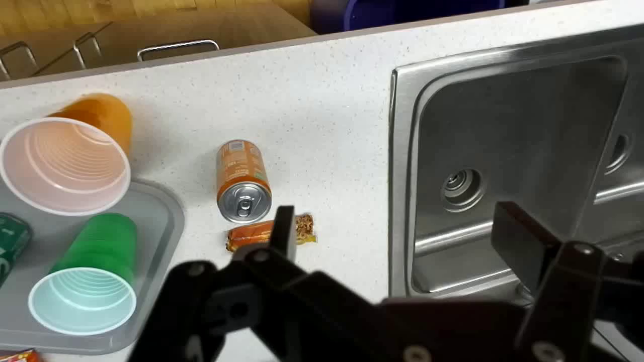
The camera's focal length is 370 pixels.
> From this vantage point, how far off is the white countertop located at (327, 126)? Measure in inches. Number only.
19
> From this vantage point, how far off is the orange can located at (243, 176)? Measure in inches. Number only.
15
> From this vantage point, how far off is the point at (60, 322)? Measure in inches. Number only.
15
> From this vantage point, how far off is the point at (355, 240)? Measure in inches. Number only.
23
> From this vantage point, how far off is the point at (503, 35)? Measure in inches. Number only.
19
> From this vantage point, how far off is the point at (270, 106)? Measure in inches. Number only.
17
